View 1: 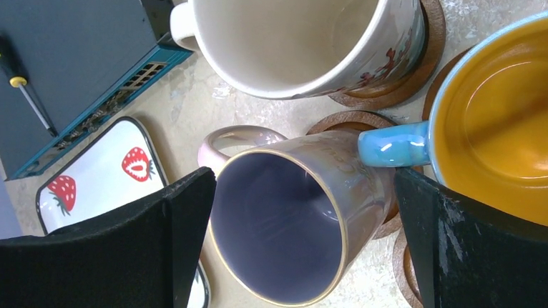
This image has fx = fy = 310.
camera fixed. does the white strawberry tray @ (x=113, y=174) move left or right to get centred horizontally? Right
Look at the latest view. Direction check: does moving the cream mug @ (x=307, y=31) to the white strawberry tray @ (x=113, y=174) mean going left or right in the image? Left
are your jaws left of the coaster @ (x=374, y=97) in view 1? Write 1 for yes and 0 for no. 1
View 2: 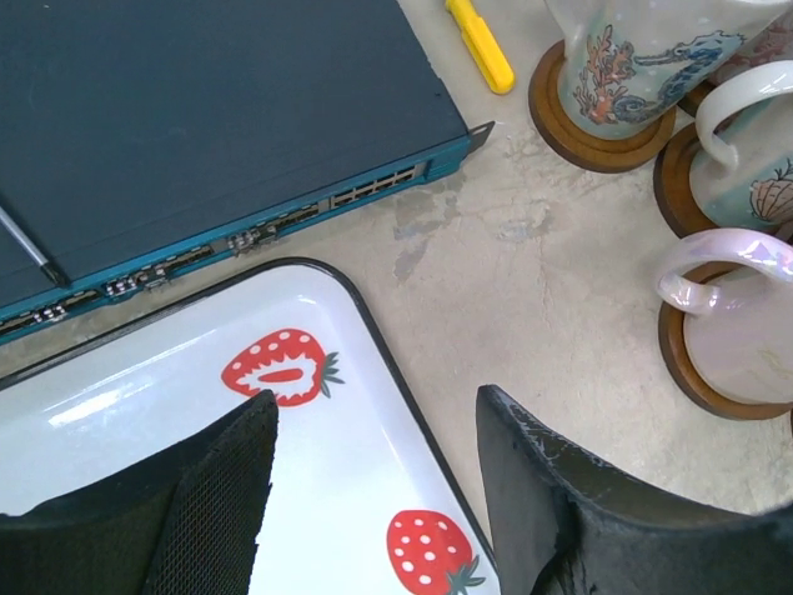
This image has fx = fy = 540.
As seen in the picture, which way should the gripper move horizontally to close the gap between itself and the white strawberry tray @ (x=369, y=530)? Left
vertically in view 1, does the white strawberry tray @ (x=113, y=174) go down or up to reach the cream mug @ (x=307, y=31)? Up
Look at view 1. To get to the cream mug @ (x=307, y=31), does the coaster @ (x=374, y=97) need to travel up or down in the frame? Up
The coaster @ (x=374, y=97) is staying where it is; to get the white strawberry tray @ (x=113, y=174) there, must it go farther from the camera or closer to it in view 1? Closer
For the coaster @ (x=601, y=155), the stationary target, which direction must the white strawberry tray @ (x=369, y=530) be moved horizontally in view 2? Right
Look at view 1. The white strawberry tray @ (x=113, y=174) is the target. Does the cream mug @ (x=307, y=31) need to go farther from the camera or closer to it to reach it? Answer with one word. Farther
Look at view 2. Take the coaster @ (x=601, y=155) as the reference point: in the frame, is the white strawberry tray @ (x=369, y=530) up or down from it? Down
